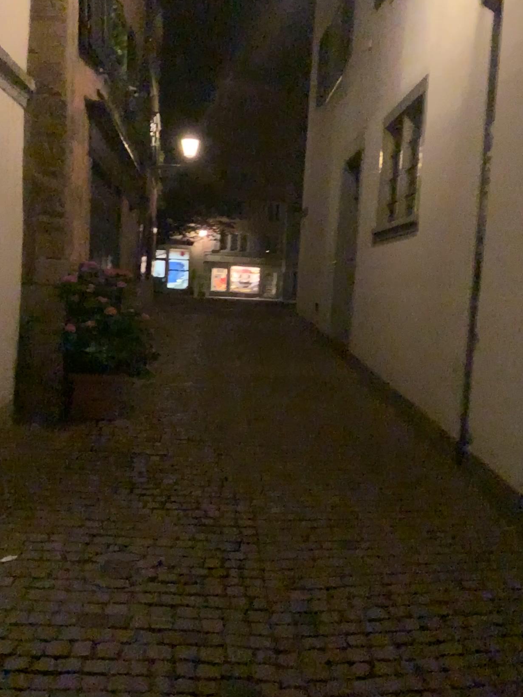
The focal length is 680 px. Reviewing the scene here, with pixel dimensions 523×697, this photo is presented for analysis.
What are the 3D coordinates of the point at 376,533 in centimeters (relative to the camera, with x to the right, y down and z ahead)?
(65, 103, 384)

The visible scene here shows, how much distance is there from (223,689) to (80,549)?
1.23 m

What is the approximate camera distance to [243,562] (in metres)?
3.46

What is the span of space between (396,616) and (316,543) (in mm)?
775

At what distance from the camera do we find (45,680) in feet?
8.06

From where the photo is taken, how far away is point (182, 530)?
3.78m

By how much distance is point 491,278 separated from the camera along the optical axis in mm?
4320

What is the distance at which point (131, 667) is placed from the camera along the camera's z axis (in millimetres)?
2577

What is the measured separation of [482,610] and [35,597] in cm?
195

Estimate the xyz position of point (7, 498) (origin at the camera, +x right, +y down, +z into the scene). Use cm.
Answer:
(-146, 86, 395)

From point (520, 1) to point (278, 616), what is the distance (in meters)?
3.67

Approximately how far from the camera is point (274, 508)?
13.7 ft

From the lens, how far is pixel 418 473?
4.81 metres

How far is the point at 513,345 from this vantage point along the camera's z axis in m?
4.13

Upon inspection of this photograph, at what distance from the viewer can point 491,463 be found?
4.42 metres

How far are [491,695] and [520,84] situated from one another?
3284 mm

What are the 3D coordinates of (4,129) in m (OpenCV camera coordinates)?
(-1.75, -1.49, 4.55)
